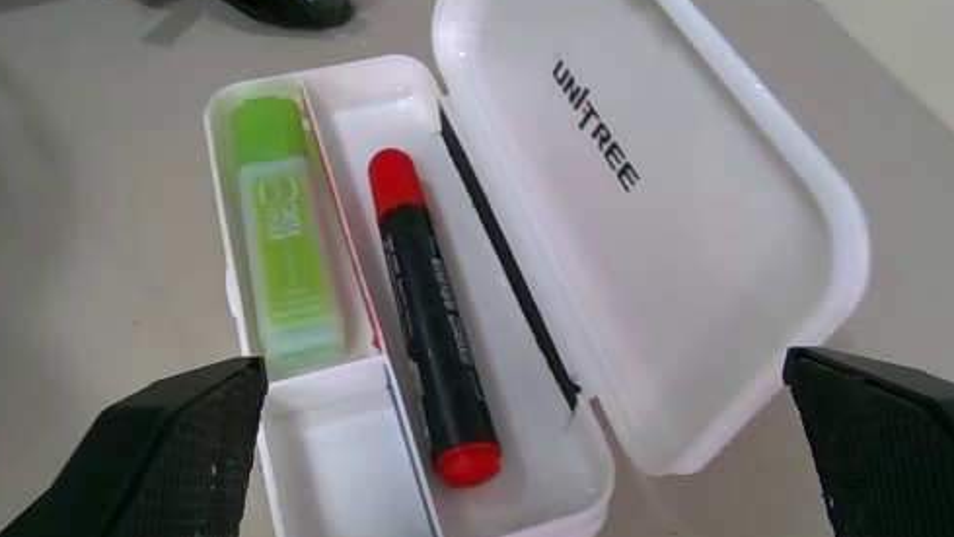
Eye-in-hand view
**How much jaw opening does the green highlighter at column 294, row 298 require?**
about 2.4 centimeters

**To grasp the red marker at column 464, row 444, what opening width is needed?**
about 1.7 centimeters

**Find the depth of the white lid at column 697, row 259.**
about 16.9 centimeters

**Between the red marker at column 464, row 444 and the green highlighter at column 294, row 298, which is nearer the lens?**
the red marker

